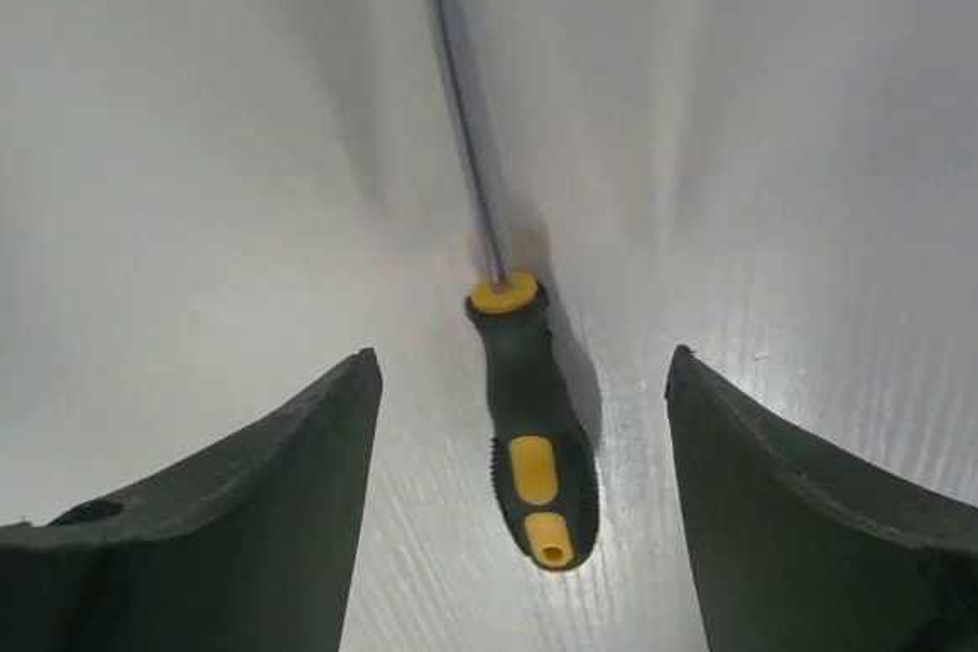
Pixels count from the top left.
Input: how much left or right till im lined up with the screwdriver at pixel [543, 460]
Output: 0.4 cm right to line up with the screwdriver at pixel [543, 460].
Input: Where along the depth axis is the screwdriver at pixel [543, 460], counting from the camera?
Output: It's about 17.0 cm away.
